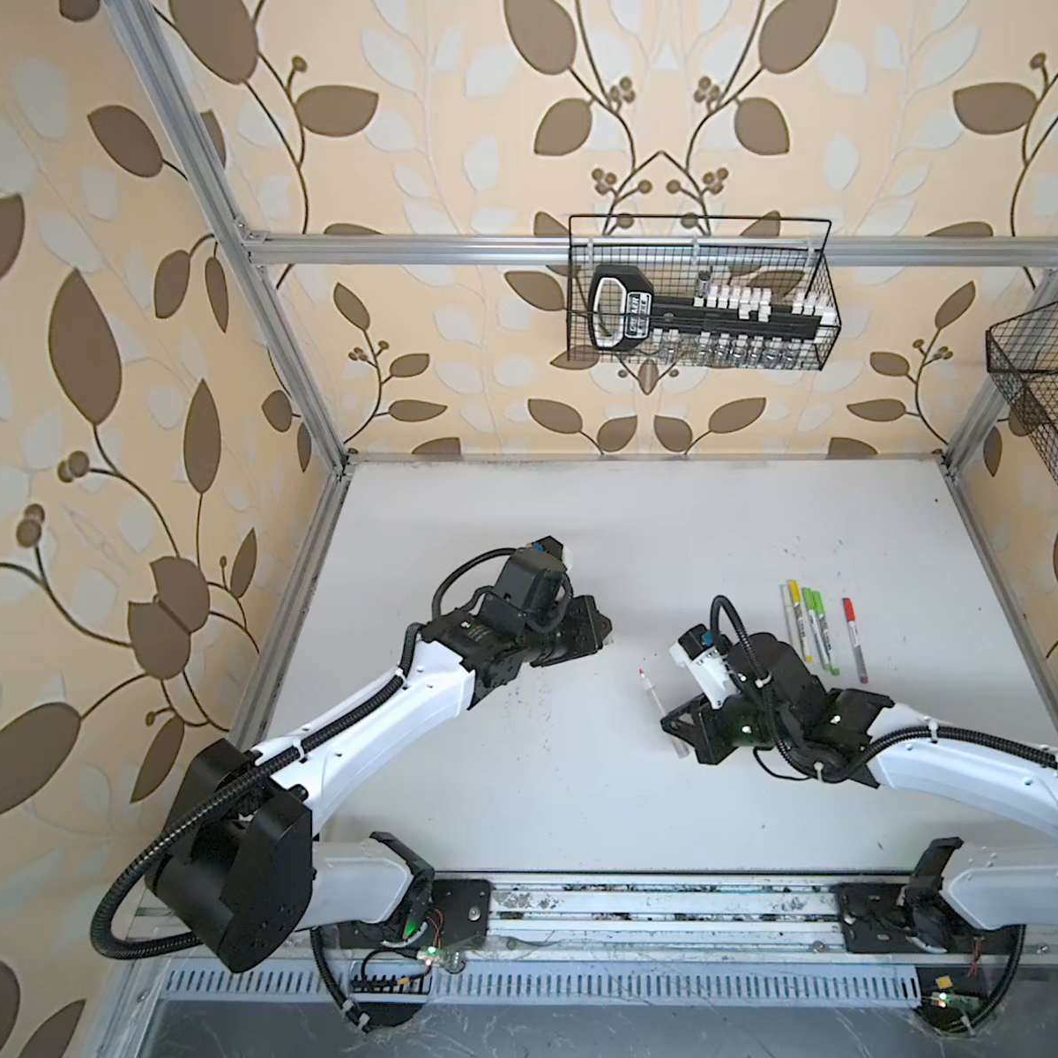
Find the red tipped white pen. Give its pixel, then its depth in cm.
(854, 633), 98.3 cm
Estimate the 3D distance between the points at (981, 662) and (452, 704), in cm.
79.2
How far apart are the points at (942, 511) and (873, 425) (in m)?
0.200
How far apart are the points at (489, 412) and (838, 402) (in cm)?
63.7
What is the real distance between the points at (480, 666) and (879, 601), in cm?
70.9
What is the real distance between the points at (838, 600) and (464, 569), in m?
0.597
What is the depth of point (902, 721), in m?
0.582
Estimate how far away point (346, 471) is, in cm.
126.9
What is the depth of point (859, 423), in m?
1.215
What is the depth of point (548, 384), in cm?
115.6
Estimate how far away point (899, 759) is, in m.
0.559
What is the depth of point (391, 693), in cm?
52.1
